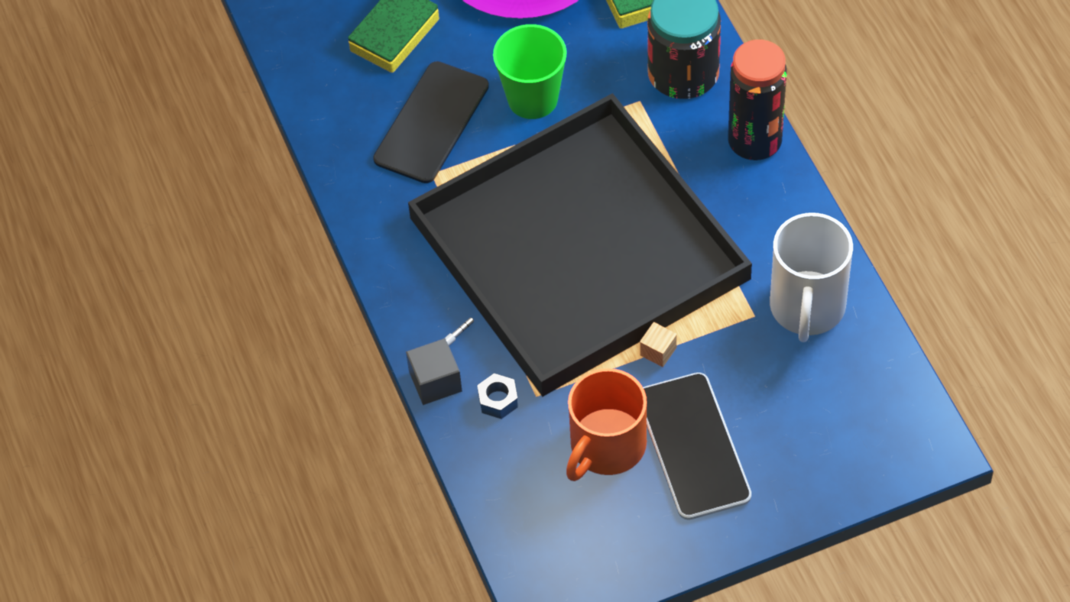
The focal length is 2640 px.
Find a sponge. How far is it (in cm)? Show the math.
Position in the image: (393, 31)
Edges: (372, 9), (415, 46)
Apparent span = √((415 − 372)² + (46 − 9)²) = 57 px
Physical span ≈ 6.7 cm
Distance = focal length × physical span / apparent span = 2640 × 6.7 / 57 = 310.3 cm
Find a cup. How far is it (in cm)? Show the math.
Position in the image: (530, 69)
Edges: (530, 24), (530, 118)
Apparent span = 118 − 24 = 94 px
Physical span ≈ 10.5 cm
Distance = focal length × physical span / apparent span = 2640 × 10.5 / 94 = 294.9 cm
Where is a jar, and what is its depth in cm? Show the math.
Position in the image: (683, 46)
Edges: (647, 49), (719, 49)
Apparent span = 719 − 647 = 72 px
Physical span ≈ 7.9 cm
Distance = focal length × physical span / apparent span = 2640 × 7.9 / 72 = 289.7 cm
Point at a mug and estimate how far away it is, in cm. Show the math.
Position in the image: (810, 274)
Edges: (806, 340), (815, 213)
Apparent span = √((815 − 806)² + (340 − 213)²) = 127 px
Physical span ≈ 13.5 cm
Distance = focal length × physical span / apparent span = 2640 × 13.5 / 127 = 280.6 cm
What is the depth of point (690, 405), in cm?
275.7
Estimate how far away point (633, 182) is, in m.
2.917
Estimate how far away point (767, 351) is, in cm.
279.8
